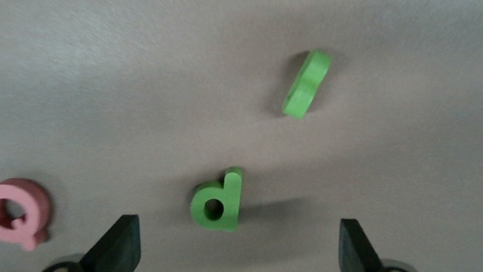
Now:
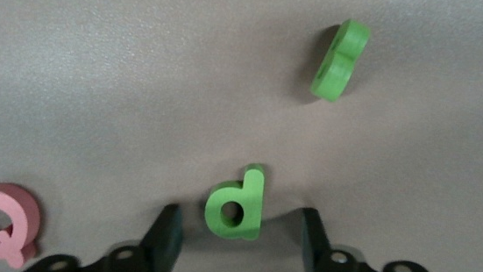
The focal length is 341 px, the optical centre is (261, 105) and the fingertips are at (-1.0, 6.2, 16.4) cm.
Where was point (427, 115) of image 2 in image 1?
[383, 129]
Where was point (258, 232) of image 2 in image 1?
[236, 225]
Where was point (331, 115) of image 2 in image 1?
[300, 127]
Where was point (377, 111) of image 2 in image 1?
[339, 125]
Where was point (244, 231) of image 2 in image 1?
[224, 224]
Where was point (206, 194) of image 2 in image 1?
[192, 191]
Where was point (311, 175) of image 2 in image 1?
[283, 178]
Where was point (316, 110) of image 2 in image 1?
[287, 123]
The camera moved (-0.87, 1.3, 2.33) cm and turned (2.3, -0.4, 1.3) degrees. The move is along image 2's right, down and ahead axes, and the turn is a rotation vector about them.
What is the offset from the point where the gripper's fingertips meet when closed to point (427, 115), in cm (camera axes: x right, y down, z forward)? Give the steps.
Same point in image 1: (383, 129)
Lens distortion: small
Corrected for the turn = (383, 129) rotated by (-2.3, 0.4, -1.3) degrees = (387, 140)
Parallax in x = 387 - 427 = -40 px
Pixels from centre = 387 - 261 = 126 px
Depth = (focal length * move right - pixels from centre * move ahead) / parallax = (341 * (-0.87) - 126 * 2.33) / (-40) = (-296.67 - 293.58) / (-40) = -590.25 / (-40) = 14.8 cm
Right of the camera = (x - centre x) * depth / focal length = (427 - 261) * 14.8 / 341 = 7.2 cm
Down from the camera = (y - centre y) * depth / focal length = (115 - 105) * 14.8 / 341 = 0.4 cm
Offset = (right, down, depth) - fingertips = (7.2, 0.4, 14.8) - (-1.0, 6.2, 16.4) = (8.2, -5.8, -1.6) cm
Between the fingers? no
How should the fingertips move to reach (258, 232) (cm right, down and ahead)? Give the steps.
Same point in image 1: (236, 225)
Lens distortion: small
Corrected for the turn = (236, 225) rotated by (-2.3, 0.4, -1.3) degrees = (241, 241)
Parallax in x = 241 - 258 = -17 px
Pixels from centre = 241 - 261 = -20 px
Depth = (focal length * move right - pixels from centre * move ahead) / parallax = (341 * (-0.87) - (-20) * 2.33) / (-17) = (-296.67 - (-46.6)) / (-17) = -250.07 / (-17) = 14.7 cm
Right of the camera = (x - centre x) * depth / focal length = (258 - 261) * 14.7 / 341 = -0.1 cm
Down from the camera = (y - centre y) * depth / focal length = (232 - 105) * 14.7 / 341 = 5.5 cm
Offset = (right, down, depth) - fingertips = (-0.1, 5.5, 14.7) - (-1.0, 6.2, 16.4) = (0.9, -0.7, -1.7) cm
Between the fingers? yes
